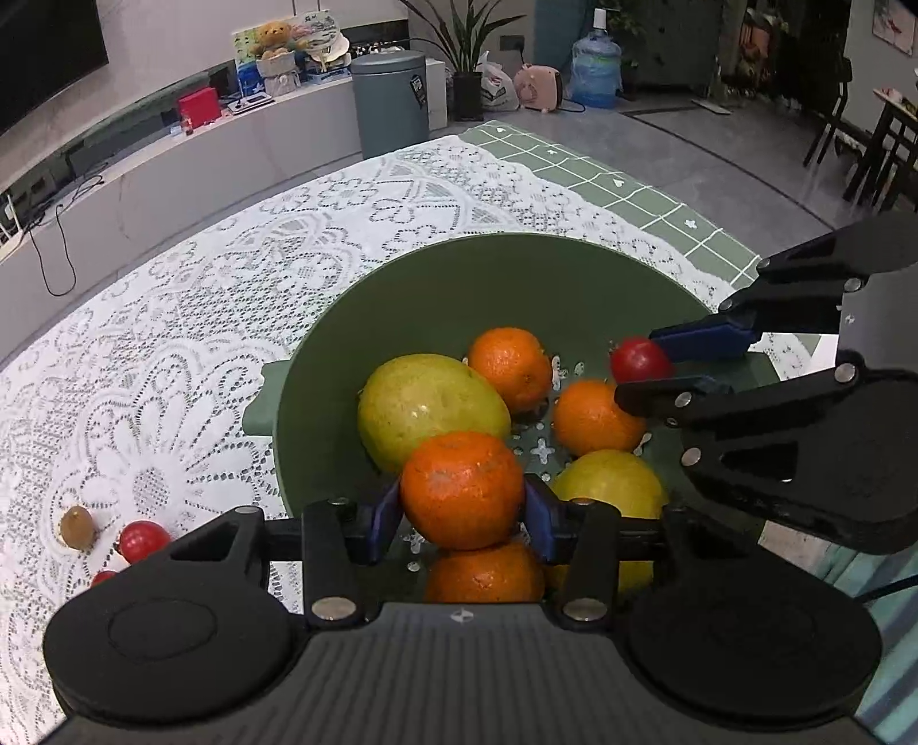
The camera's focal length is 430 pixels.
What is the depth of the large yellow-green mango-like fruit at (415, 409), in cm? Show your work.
Actual size ≈ 6.3 cm
Endpoints: (357, 429), (492, 385)
Size in the image = √((492 − 357)² + (429 − 385)²) = 142 px
Depth = focal length × actual size ÷ size in the image = 430 × 6.3 ÷ 142 = 19.1 cm
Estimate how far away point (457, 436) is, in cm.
14.7
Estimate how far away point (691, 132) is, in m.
1.739
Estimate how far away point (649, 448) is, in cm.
19.7
